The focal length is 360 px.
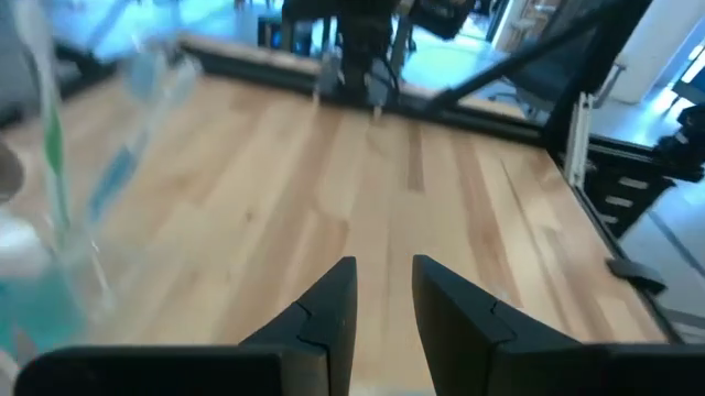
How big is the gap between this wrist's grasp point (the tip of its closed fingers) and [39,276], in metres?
0.211

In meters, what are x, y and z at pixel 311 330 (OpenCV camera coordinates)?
(-0.007, 0.022, 0.061)

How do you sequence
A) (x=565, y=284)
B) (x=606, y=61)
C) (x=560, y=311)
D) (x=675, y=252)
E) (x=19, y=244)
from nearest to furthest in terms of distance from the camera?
(x=19, y=244) → (x=560, y=311) → (x=565, y=284) → (x=606, y=61) → (x=675, y=252)

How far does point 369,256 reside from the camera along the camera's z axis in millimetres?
353

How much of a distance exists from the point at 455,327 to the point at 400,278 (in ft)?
0.891

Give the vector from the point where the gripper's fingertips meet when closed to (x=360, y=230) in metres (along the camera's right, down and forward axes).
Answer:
(-0.004, 0.012, 0.272)

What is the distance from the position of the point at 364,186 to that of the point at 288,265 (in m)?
0.158

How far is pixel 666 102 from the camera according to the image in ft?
11.821

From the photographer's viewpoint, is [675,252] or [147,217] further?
[675,252]

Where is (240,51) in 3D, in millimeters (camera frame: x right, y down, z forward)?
(-232, -306, 722)

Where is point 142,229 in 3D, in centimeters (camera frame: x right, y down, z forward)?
(-19.7, 2.6, 32.9)

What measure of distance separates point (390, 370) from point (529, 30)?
2854mm

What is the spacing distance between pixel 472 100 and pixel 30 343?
28.04 inches

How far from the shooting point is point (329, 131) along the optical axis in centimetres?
53.8

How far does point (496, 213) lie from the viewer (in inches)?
17.70

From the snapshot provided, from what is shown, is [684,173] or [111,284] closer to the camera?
[111,284]

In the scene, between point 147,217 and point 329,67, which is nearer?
point 147,217

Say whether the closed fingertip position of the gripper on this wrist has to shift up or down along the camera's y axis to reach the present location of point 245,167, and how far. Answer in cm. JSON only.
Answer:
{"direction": "up", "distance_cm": 6.0}

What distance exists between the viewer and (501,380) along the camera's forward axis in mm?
55

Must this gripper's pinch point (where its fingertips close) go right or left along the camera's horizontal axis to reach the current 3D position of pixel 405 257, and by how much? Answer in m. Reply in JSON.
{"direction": "right", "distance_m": 0.042}

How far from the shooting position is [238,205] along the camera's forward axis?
1.242 feet

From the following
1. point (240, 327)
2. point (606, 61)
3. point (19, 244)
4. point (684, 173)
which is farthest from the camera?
point (684, 173)

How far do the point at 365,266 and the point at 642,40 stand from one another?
4.245 meters

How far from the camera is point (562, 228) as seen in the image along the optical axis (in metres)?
0.450

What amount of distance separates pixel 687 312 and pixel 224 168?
1993mm

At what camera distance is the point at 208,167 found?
0.418 m

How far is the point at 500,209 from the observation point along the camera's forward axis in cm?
45.8
